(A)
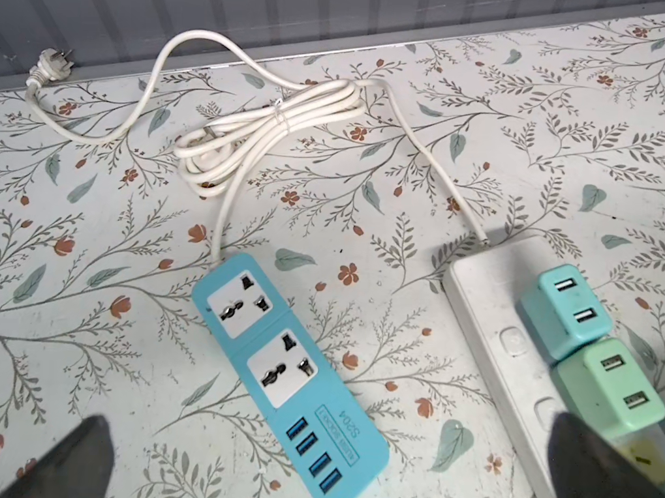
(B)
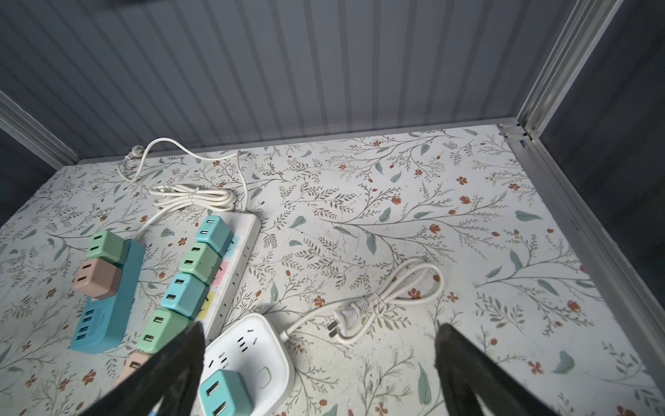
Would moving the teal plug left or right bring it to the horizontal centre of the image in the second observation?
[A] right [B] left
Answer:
A
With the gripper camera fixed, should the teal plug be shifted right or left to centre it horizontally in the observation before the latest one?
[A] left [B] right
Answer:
A
